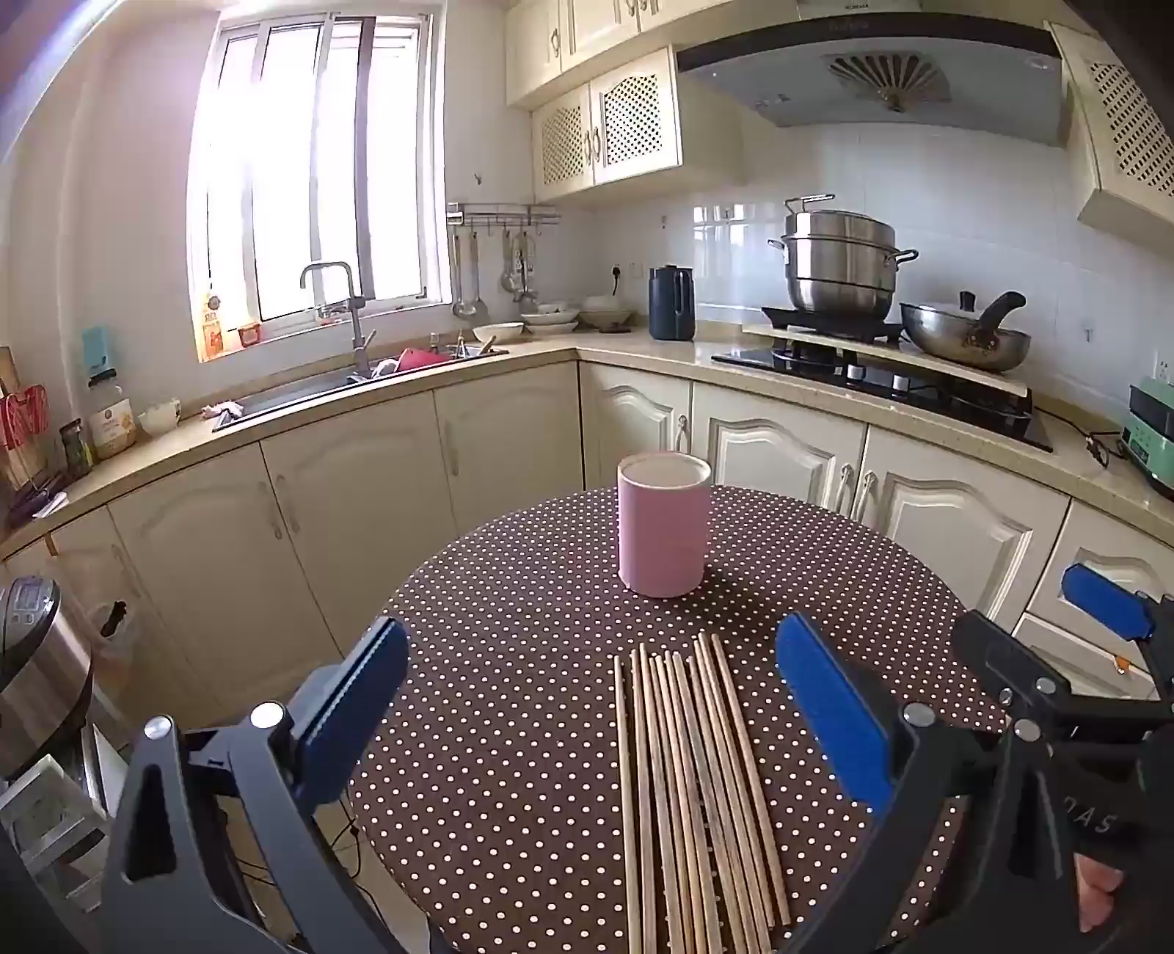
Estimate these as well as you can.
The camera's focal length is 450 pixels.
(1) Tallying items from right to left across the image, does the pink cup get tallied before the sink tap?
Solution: yes
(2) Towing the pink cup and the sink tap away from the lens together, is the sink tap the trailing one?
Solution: no
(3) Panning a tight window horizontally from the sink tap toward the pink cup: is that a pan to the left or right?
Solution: right
